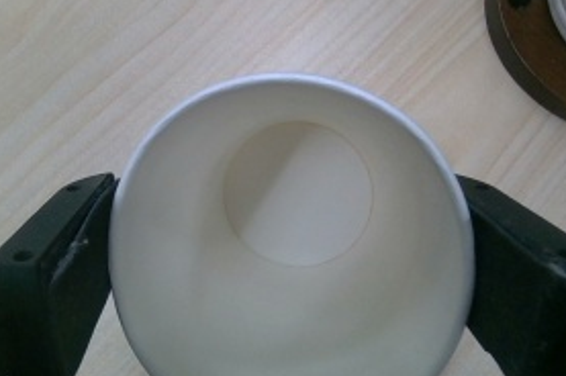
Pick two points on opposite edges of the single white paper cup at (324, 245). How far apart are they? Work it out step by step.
True size: about 6.8 cm
Opposite edges: (111, 245), (470, 245)
Size in the image = 470 - 111 = 359 px
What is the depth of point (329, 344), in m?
0.095
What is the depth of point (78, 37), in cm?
19.1
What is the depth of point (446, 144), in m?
0.176
